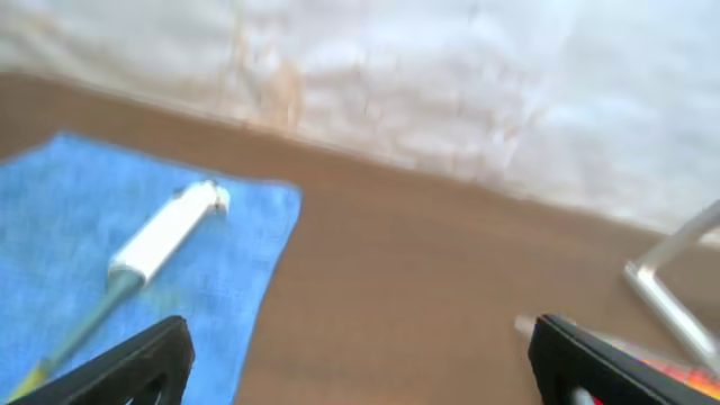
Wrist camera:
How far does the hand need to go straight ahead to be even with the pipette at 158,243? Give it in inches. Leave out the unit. 6.9
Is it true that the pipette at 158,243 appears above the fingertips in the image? yes
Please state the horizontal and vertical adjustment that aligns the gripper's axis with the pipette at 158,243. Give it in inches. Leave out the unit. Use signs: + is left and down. (6.9, 3.6)
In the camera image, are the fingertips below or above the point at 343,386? above
